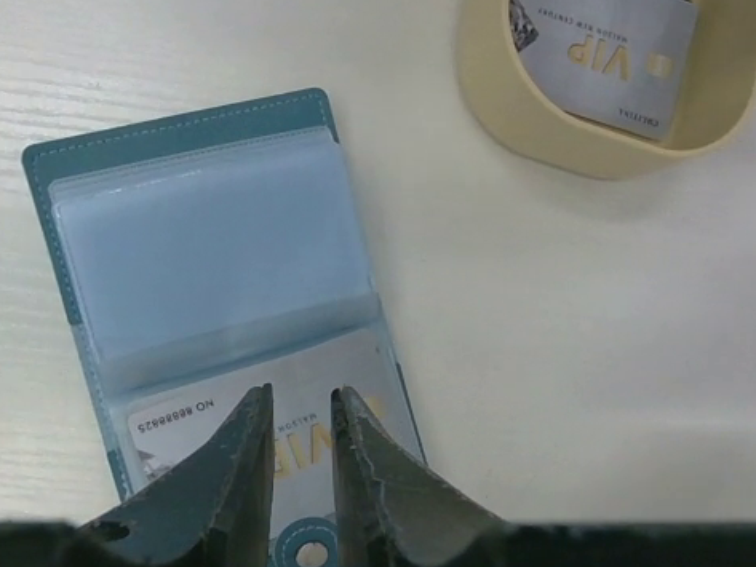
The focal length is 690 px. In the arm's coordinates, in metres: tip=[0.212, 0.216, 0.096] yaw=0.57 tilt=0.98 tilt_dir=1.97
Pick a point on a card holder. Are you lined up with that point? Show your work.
Card holder: pixel (195, 203)
Going straight down, the gripper lands at: (239, 388)
Gap right in the picture ≈ -0.017 m
Gap up in the picture ≈ 0.061 m
Picture right, in the arm's axes = (cos(yaw), sin(yaw)) = (cos(0.57), sin(0.57)) = (0.842, 0.540)
Picture up, in the arm's axes = (-sin(yaw), cos(yaw)) = (-0.540, 0.842)
Move = gap right × picture right + gap up × picture up = -0.017 × (0.842, 0.540) + 0.061 × (-0.540, 0.842) = (-0.047, 0.042) m
New position = tip + move = (0.212, 0.216) + (-0.047, 0.042) = (0.165, 0.258) m
Length of the move = √((-0.047)² + 0.042²) = 0.063 m
Lined up (within 0.02 m)? 0.063 ≥ 0.02, so no
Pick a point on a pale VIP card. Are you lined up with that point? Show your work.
Pale VIP card: pixel (178, 419)
Going straight down, the gripper lands at: (239, 388)
Gap right in the picture ≈ -0.021 m
Gap up in the picture ≈ -0.009 m
Picture right, in the arm's axes = (cos(yaw), sin(yaw)) = (cos(0.57), sin(0.57)) = (0.842, 0.540)
Picture up, in the arm's axes = (-sin(yaw), cos(yaw)) = (-0.540, 0.842)
Move = gap right × picture right + gap up × picture up = -0.021 × (0.842, 0.540) + (-0.009) × (-0.540, 0.842) = (-0.013, -0.019) m
New position = tip + move = (0.212, 0.216) + (-0.013, -0.019) = (0.199, 0.197) m
Length of the move = √((-0.013)² + (-0.019)²) = 0.023 m
Lined up (within 0.02 m)? 0.023 ≥ 0.02, so no
